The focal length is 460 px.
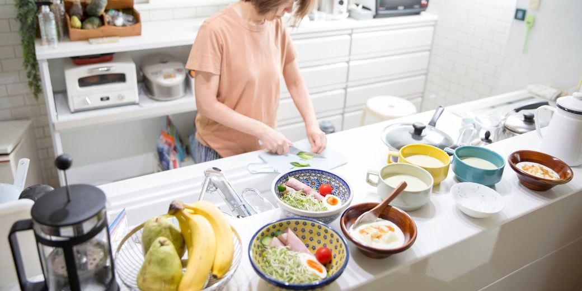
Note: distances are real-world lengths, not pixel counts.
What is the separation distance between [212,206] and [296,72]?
116 cm

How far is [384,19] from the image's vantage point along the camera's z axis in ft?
11.6

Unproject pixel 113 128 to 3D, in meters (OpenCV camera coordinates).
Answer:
(-1.23, -0.12, 3.19)

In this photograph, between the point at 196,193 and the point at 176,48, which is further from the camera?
the point at 176,48

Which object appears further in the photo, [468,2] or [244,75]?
[468,2]

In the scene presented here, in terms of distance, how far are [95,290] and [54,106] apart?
203cm

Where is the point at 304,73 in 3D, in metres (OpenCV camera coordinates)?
(0.10, -0.53, 3.37)

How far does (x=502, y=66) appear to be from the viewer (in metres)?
3.35

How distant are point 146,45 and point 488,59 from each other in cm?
245

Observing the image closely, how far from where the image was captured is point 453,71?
149 inches

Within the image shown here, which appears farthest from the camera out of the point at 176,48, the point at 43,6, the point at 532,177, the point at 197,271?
the point at 176,48

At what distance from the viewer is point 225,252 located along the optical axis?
3.06 ft

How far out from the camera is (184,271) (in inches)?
38.1

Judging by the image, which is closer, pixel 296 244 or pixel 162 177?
pixel 296 244

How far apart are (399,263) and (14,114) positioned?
9.20ft

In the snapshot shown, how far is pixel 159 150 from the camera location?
315 cm

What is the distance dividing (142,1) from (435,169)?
248cm

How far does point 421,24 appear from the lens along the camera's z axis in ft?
12.3

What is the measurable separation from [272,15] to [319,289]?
3.53 ft

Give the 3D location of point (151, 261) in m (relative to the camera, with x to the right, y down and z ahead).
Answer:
(-0.26, 0.22, 0.86)

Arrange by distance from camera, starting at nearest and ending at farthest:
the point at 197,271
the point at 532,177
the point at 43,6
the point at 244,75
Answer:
the point at 197,271
the point at 532,177
the point at 244,75
the point at 43,6

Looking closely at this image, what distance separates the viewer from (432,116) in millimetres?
1952

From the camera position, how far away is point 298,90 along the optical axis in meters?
2.06
